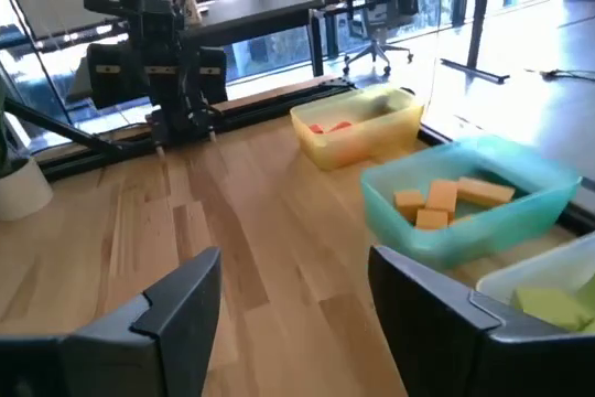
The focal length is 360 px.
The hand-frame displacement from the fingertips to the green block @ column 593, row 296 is 0.26 meters to the right, 0.12 meters down and 0.15 meters forward.
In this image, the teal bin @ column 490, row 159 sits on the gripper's right.
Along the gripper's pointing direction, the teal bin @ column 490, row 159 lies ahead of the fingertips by 0.34 meters.
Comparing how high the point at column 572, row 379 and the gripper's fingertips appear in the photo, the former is lower.
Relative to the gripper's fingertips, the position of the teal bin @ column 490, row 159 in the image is higher.
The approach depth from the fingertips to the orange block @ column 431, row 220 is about 0.26 meters.
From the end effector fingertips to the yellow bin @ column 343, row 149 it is 0.45 meters.
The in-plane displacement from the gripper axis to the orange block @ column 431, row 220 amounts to 0.17 meters to the right and 0.10 meters down.
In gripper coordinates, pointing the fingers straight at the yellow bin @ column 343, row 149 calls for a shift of 0.10 meters to the right and 0.06 meters down.
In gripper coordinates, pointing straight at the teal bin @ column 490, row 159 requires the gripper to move down.
